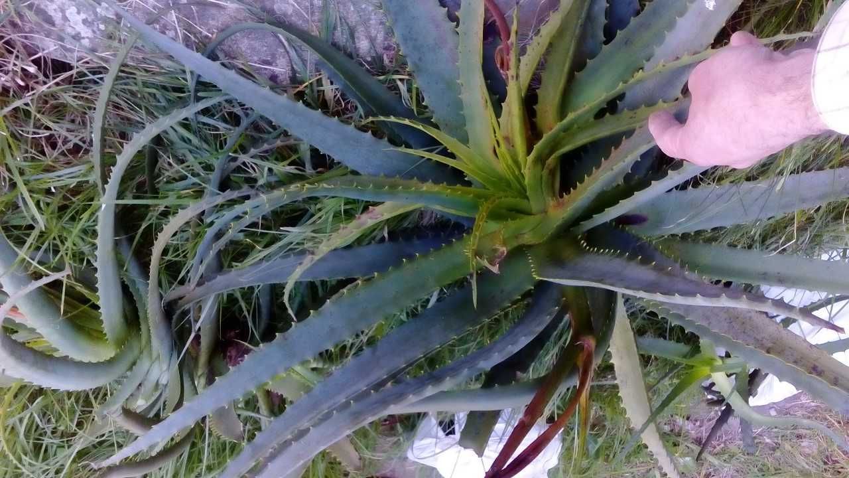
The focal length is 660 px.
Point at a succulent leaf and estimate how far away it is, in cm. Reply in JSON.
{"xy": [400, 396], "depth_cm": 54.8}
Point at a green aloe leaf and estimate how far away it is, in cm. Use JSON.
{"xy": [314, 336], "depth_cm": 60.2}
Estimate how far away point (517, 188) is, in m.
0.60
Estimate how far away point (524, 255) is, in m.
0.61
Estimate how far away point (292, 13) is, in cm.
66.9
